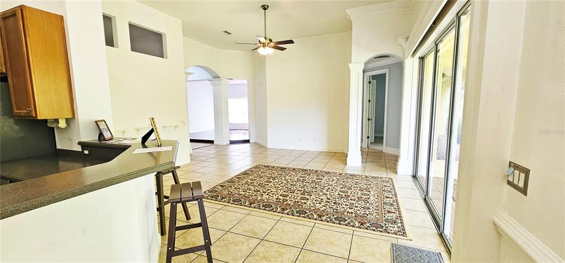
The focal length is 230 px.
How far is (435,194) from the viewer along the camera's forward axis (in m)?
3.20

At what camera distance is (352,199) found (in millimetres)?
3168

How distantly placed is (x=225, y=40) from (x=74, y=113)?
474cm

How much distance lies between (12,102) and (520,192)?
374cm

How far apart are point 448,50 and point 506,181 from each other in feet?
8.16

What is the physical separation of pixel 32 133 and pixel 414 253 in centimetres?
392

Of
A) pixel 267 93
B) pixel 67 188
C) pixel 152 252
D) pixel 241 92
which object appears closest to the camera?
pixel 67 188

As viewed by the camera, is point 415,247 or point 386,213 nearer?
point 415,247

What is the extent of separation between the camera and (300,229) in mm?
2475

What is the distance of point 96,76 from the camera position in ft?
7.72

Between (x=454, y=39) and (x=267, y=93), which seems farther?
(x=267, y=93)

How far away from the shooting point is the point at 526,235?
0.89 m

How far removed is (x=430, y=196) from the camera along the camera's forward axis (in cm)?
312

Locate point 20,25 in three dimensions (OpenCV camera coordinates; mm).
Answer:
(-2212, -900, 1914)

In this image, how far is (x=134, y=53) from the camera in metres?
3.98

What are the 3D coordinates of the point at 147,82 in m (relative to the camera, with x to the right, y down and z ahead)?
(-2.52, -0.90, 4.21)

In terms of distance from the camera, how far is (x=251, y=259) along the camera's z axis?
2006 millimetres

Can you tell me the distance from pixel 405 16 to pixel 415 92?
1456mm

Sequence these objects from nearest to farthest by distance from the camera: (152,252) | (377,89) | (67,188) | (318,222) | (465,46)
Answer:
(67,188)
(152,252)
(465,46)
(318,222)
(377,89)

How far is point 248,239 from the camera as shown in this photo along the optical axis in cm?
231

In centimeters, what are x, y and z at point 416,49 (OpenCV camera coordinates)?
(220, -134, 372)

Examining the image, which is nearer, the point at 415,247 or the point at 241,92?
the point at 415,247

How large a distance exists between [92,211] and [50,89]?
1.64 metres
